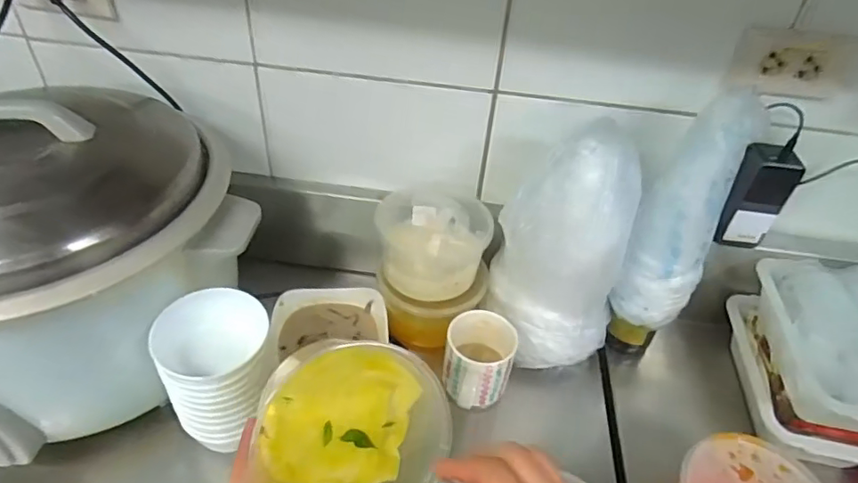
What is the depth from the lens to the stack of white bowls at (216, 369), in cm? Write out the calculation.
Opposite edges: (218, 287), (218, 452)
Physical span across the view ≈ 16.5 cm
Apparent span = 452 − 287 = 165 px
Focal length ≈ 540 px
Depth = focal length × physical span ÷ apparent span = 540 × 16.5 ÷ 165 = 54.0 cm
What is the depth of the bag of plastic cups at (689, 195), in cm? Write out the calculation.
Opposite edges: (742, 89), (635, 325)
Physical span across the view ≈ 29.9 cm
Apparent span = √((742 − 635)² + (325 − 89)²) = 259 px
Depth = focal length × physical span ÷ apparent span = 540 × 29.9 ÷ 259 = 62.3 cm
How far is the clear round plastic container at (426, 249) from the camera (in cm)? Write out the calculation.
Opposite edges: (373, 221), (493, 221)
Physical span across the view ≈ 15.7 cm
Apparent span = 493 − 373 = 120 px
Depth = focal length × physical span ÷ apparent span = 540 × 15.7 ÷ 120 = 70.7 cm
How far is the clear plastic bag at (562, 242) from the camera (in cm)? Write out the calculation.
Opposite edges: (594, 120), (530, 369)
Physical span across the view ≈ 30.6 cm
Apparent span = √((594 − 530)² + (369 − 120)²) = 257 px
Depth = focal length × physical span ÷ apparent span = 540 × 30.6 ÷ 257 = 64.3 cm
